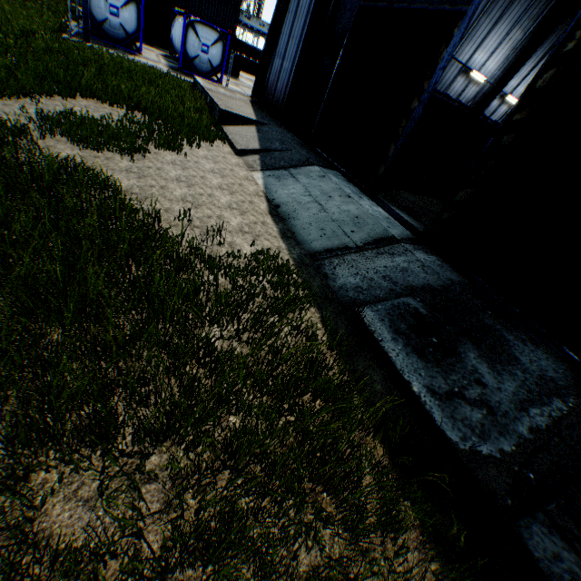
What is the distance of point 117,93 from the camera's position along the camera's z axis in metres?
8.84

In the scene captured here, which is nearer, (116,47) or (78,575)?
(78,575)

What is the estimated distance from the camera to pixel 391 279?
224 inches

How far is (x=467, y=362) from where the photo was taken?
429 cm

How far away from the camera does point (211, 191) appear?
22.4ft

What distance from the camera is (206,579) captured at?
1870mm

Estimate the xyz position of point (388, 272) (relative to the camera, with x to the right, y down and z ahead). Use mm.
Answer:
(1953, -354, 5812)

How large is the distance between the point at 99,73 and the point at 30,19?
279 inches

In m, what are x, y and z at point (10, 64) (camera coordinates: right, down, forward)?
(-7.71, -6.23, 8.00)

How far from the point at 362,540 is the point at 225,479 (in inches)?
46.9

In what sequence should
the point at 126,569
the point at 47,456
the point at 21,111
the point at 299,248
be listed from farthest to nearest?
the point at 21,111, the point at 299,248, the point at 47,456, the point at 126,569

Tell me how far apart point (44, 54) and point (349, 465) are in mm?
15642

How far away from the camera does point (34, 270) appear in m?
3.13

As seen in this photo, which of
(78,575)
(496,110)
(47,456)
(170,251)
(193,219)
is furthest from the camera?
(496,110)

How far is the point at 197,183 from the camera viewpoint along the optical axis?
22.6ft

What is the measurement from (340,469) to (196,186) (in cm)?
634

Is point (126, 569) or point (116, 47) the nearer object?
point (126, 569)

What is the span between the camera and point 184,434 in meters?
2.52

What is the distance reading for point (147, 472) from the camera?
2.24 meters

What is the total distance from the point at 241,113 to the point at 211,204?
26.8 ft

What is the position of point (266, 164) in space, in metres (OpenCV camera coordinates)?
(-0.78, -4.05, 9.36)

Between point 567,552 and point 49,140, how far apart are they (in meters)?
9.73

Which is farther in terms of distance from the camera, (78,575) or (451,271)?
(451,271)
